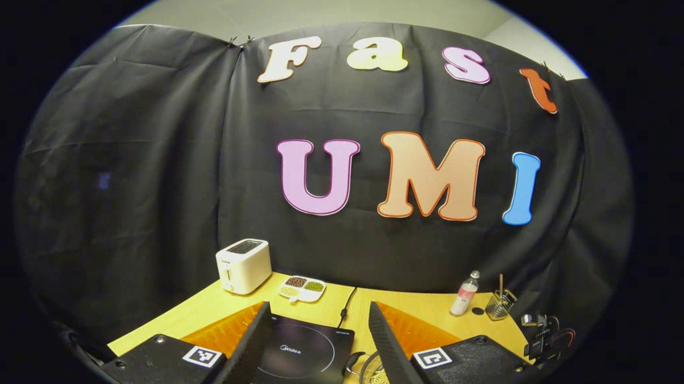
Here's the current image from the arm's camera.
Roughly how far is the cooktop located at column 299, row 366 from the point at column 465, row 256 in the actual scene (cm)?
64.1 centimeters
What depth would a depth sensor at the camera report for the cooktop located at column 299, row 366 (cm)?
26.4 centimeters
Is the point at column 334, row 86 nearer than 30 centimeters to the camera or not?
no
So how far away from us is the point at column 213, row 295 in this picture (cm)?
51.5 centimeters
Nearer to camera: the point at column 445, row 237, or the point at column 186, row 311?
the point at column 186, row 311
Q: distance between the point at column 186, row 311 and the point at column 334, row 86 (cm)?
95.9 centimeters
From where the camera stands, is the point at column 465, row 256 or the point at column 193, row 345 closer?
the point at column 193, row 345
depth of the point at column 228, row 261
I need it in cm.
51.8 centimeters
